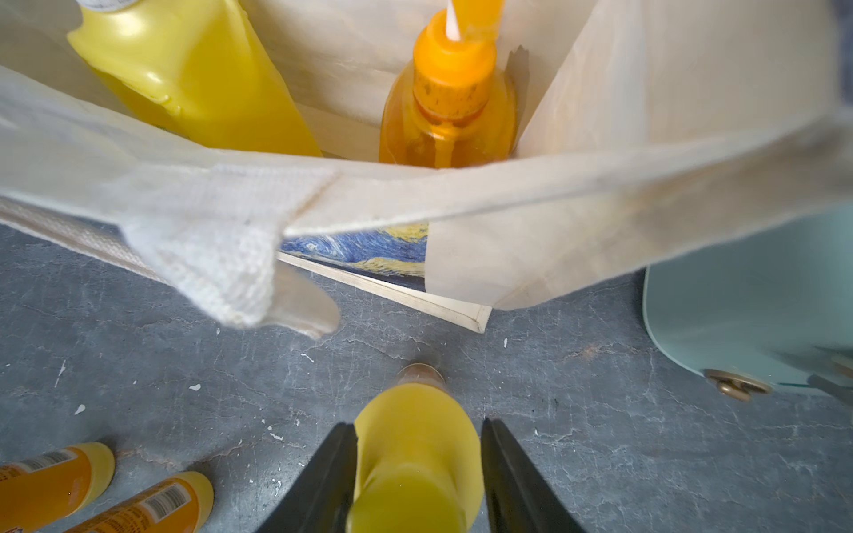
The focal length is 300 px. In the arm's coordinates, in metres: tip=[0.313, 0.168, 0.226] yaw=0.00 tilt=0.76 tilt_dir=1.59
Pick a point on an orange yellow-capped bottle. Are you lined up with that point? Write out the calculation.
Orange yellow-capped bottle: pixel (81, 472)
Spot straight below the gripper: (423, 386)
Gap right in the picture ≈ -0.299 m
Gap up in the picture ≈ -0.067 m
Picture right, in the arm's axes = (cos(yaw), sin(yaw)) = (cos(0.00), sin(0.00)) = (1.000, 0.000)
Picture up, in the arm's axes = (-sin(yaw), cos(yaw)) = (0.000, 1.000)
Move = gap right × picture right + gap up × picture up = -0.299 × (1.000, 0.000) + (-0.067) × (0.000, 1.000) = (-0.299, -0.067) m
Target = tip + move = (0.313, 0.168) + (-0.299, -0.067) = (0.014, 0.101) m
Length of the move = √((-0.299)² + (-0.067)²) = 0.306 m
Lined up (within 0.02 m)? 0.306 ≥ 0.02, so no
